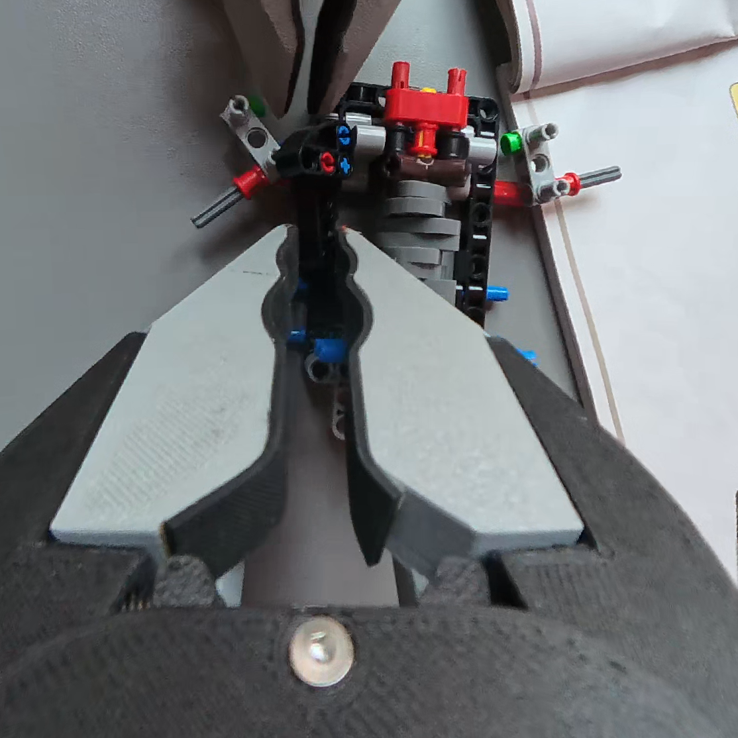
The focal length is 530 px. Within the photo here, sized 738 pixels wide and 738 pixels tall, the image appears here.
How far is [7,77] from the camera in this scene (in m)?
0.13

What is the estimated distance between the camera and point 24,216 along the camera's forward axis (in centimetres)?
14.0

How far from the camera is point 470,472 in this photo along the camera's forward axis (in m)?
0.08

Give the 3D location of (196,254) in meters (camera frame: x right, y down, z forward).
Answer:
(-0.053, -0.036, 0.153)

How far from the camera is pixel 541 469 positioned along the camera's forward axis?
7.8 centimetres

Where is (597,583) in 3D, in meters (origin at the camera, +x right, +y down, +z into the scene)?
(0.025, 0.022, 0.067)

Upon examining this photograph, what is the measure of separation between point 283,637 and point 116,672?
0.01m

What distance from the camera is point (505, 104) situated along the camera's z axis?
0.17 m

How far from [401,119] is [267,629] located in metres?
0.12

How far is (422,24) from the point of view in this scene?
0.518 ft

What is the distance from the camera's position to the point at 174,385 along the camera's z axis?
83mm

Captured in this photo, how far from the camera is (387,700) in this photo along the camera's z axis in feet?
0.17

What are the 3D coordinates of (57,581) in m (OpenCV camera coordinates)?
(-0.035, 0.023, 0.060)

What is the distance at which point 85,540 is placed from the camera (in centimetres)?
6.4
